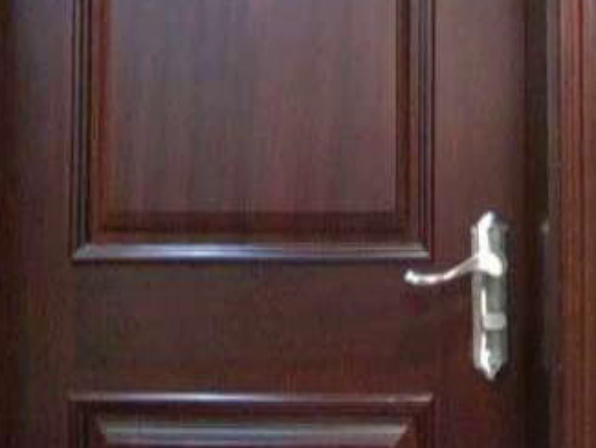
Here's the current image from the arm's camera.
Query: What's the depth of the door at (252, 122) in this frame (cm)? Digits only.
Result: 73.7
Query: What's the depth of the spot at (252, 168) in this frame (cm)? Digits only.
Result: 73.3
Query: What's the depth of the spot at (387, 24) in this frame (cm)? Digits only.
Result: 72.3
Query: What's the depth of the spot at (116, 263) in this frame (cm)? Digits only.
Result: 74.5
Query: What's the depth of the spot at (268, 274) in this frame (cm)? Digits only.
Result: 71.9
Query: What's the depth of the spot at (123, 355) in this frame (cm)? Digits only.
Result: 73.4
